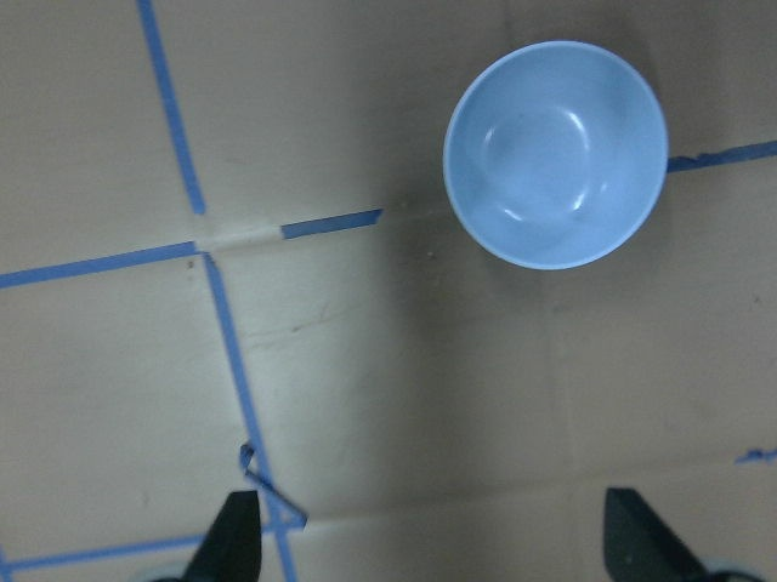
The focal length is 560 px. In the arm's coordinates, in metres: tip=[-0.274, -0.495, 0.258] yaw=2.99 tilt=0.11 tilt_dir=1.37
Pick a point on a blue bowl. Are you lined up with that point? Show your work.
Blue bowl: at (554, 157)
Going straight down, the gripper lands at: (409, 293)
Gap right in the picture ≈ 0.100 m
Gap up in the picture ≈ 0.097 m
Picture right, in the arm's axes = (cos(yaw), sin(yaw)) = (cos(2.99), sin(2.99)) = (-0.989, 0.151)
Picture up, in the arm's axes = (-sin(yaw), cos(yaw)) = (-0.151, -0.989)
Move = gap right × picture right + gap up × picture up = 0.100 × (-0.989, 0.151) + 0.097 × (-0.151, -0.989) = (-0.114, -0.081) m
Target = tip + move = (-0.274, -0.495) + (-0.114, -0.081) = (-0.388, -0.576) m
Distance to move = √((-0.114)² + (-0.081)²) = 0.140 m
Lined up (within 0.02 m)? 0.140 ≥ 0.02, so no
